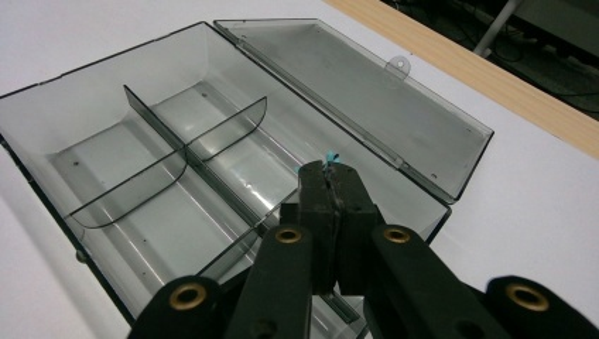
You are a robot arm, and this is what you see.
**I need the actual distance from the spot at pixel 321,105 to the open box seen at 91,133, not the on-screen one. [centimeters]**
roughly 14.0 cm

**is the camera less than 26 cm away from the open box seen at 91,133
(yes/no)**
yes

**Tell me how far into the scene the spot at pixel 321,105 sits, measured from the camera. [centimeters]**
roughly 16.5 cm

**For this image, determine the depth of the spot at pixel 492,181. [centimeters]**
roughly 21.1 cm

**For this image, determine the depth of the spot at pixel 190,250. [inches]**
roughly 6.1 in

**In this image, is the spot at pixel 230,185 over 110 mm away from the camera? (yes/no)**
yes

